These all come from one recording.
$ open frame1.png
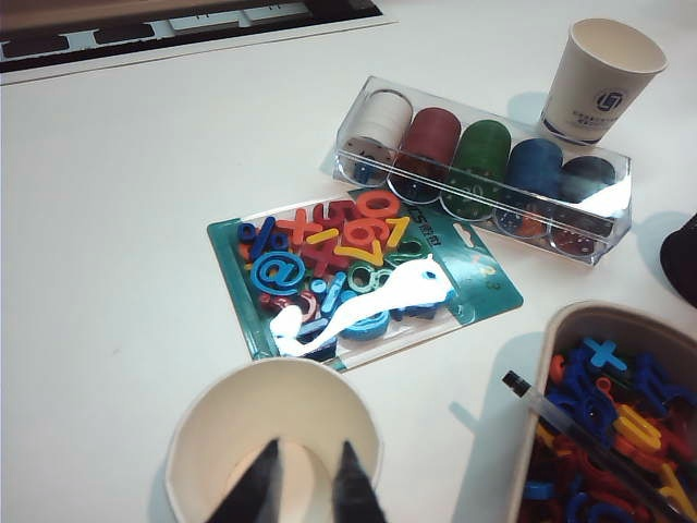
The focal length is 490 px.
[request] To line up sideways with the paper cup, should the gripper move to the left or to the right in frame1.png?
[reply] Right.
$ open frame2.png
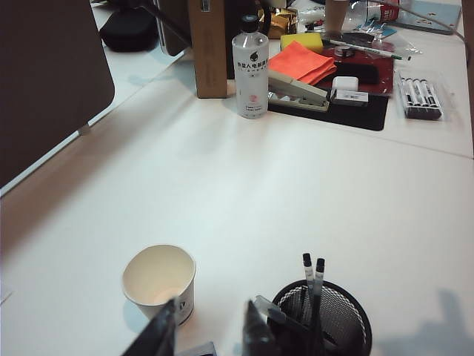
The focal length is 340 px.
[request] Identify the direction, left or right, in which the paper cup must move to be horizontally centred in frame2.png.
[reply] Right.
